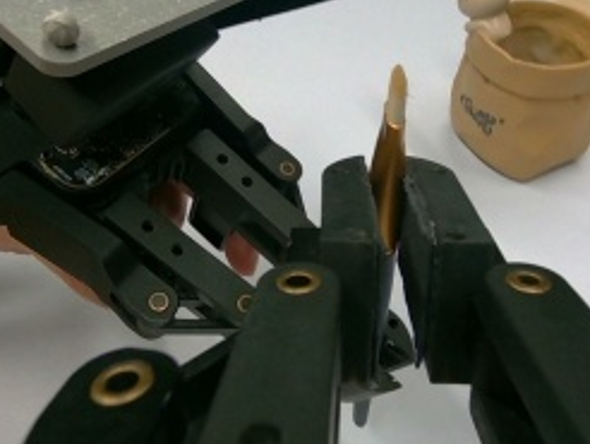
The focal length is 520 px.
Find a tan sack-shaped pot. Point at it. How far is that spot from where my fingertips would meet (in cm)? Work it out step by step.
Where the fingertips would meet: at (380, 200), depth ≈ 11.2 cm
Tan sack-shaped pot: at (533, 87), depth ≈ 25.5 cm
Forward = object depth − fingertip depth = 25.5 − 11.2 = 14.3 cm
Right of the fingertips ≈ 8.6 cm
Down from the fingertips ≈ -4.7 cm
Distance = √(forward² + right² + down²) = √(14.3² + 8.6² + (-4.7)²) = 17.3 cm
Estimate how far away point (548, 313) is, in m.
0.065
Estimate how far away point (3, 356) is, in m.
0.239
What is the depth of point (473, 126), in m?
0.301
